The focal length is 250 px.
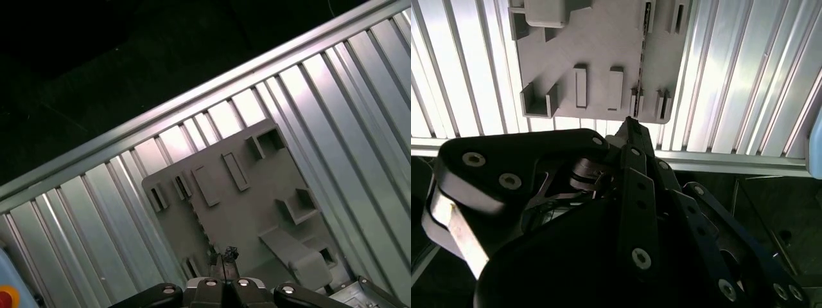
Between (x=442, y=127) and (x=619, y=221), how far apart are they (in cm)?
42.4

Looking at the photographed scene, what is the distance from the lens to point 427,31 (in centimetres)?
32.0

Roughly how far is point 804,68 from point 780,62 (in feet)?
0.11

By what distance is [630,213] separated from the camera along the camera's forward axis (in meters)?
0.08

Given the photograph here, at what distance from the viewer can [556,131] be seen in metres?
0.11

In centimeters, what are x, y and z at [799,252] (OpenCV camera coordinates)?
(112.6, 61.3, 153.8)

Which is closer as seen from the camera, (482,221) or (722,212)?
(482,221)

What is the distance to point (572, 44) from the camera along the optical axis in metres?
0.32

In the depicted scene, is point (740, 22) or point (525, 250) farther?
point (740, 22)

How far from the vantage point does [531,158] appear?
8.8 centimetres

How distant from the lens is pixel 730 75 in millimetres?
335

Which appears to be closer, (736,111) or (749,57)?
(749,57)

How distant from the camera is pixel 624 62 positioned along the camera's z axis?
12.84 inches

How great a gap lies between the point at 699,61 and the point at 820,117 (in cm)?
17.6

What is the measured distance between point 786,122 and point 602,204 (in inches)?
15.10

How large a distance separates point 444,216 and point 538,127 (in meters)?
0.32

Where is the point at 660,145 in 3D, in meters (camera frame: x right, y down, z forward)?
(0.070, -0.010, 0.401)

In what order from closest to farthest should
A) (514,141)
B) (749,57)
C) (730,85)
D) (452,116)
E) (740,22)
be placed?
(514,141), (740,22), (749,57), (730,85), (452,116)

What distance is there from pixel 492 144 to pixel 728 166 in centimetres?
39.8

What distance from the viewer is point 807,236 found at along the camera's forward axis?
1462 mm

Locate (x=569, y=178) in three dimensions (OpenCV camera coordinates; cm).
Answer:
(-2.1, 1.2, 11.5)

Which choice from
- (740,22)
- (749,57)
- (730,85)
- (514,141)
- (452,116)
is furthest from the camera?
(452,116)

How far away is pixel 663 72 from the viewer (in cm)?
33.1
